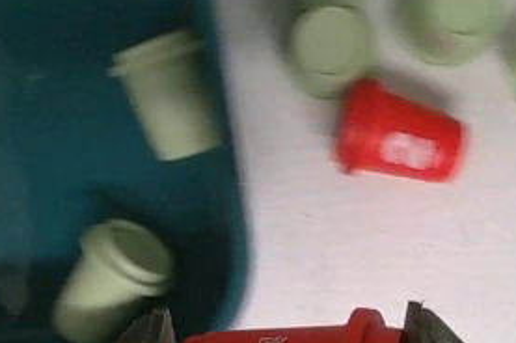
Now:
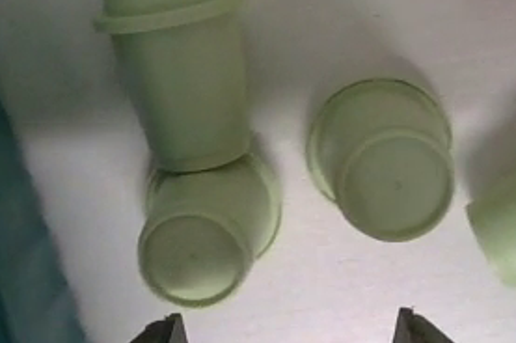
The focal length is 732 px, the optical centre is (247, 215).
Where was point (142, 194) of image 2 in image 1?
[277, 43]
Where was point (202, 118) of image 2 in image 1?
out of view
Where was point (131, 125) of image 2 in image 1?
out of view
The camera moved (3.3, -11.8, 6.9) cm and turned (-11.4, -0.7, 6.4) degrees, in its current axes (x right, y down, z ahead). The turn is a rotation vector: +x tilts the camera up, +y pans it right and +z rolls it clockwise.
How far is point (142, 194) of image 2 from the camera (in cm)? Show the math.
Same point in image 1: (277, 43)
Lens distortion: small
With the camera's turn undone = (277, 43) rotated by (11.4, 0.7, -6.4) degrees = (259, -123)
Disparity in y = -123 - 194 = -317 px
Pixels from centre = -123 - 215 = -338 px
Depth = (focal length · move down - pixels from centre · move ahead) / disparity = (732 · (-11.8) - (-338) · 6.9) / (-317) = (-8637.6 - (-2332.2)) / (-317) = -6305.4 / (-317) = 19.9 cm
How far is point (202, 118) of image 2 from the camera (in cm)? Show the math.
Same point in image 1: out of view, so can't triangulate
Depth ≈ 16.6 cm
